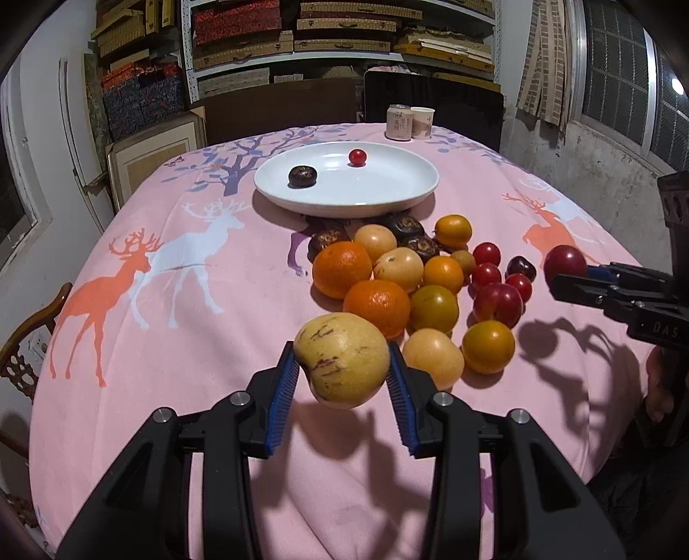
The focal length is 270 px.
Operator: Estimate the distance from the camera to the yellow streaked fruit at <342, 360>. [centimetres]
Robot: 9.3
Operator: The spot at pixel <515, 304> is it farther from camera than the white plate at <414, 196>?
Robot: no
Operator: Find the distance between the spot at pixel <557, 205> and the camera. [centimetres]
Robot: 35.6
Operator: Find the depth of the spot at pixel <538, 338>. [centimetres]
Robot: 17.7
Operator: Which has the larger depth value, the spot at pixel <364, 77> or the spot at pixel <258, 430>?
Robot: spot at pixel <364, 77>
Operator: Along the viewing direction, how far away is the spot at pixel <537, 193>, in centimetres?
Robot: 39.0
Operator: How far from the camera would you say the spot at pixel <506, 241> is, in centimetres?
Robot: 27.5
